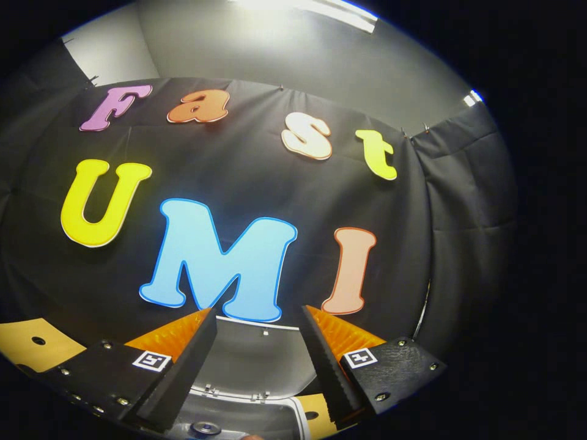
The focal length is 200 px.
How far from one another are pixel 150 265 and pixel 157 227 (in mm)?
105

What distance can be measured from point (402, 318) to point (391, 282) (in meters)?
0.184

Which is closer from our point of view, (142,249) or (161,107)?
(142,249)

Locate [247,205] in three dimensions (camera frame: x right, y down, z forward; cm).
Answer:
(-11.0, -4.0, 46.4)

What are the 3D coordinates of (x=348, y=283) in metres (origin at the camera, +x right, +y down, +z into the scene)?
(0.161, 0.198, 0.507)

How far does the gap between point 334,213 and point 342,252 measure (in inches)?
4.90

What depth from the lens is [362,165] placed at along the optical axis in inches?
24.52

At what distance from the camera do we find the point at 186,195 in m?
0.418

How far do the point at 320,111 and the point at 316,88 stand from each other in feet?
0.624

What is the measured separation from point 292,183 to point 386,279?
1.468ft

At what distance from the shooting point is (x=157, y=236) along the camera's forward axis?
37.0 cm

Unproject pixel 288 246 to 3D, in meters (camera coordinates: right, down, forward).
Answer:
(-0.012, 0.073, 0.471)

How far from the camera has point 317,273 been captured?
0.483 meters

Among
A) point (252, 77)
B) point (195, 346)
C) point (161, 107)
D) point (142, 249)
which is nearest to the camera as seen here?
point (195, 346)

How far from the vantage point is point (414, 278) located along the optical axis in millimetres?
577

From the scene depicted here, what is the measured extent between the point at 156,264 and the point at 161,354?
0.385m

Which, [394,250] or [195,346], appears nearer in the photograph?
[195,346]

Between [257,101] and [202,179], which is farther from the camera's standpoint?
[257,101]

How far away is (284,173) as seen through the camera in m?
0.521

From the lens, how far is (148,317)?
31.2 cm

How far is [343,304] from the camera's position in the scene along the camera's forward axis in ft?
1.605

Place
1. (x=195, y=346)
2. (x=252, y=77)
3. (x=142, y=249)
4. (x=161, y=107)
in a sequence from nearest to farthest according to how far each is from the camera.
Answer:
(x=195, y=346) → (x=142, y=249) → (x=161, y=107) → (x=252, y=77)

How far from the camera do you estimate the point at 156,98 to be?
438mm
